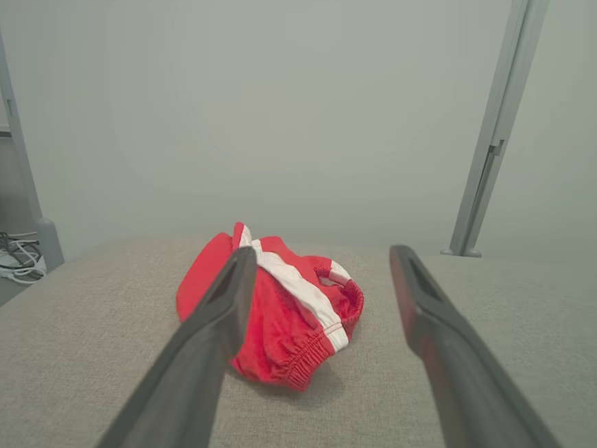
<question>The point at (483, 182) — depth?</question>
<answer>~735 mm</answer>
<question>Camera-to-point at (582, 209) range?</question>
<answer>~735 mm</answer>
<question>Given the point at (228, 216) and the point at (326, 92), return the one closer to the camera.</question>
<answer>the point at (326, 92)</answer>
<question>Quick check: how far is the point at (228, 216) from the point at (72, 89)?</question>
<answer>~407 mm</answer>
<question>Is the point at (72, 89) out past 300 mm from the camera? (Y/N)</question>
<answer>Y</answer>
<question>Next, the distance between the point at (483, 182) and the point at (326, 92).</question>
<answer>~404 mm</answer>
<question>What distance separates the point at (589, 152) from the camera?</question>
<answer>~679 mm</answer>
